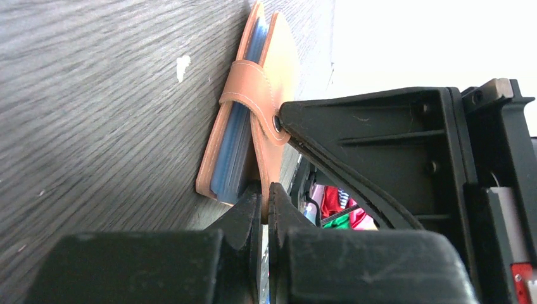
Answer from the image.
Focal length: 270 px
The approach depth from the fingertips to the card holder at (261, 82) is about 0.03 meters.
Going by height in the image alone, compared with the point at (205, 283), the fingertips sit higher.
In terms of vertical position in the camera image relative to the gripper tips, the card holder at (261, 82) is further up.
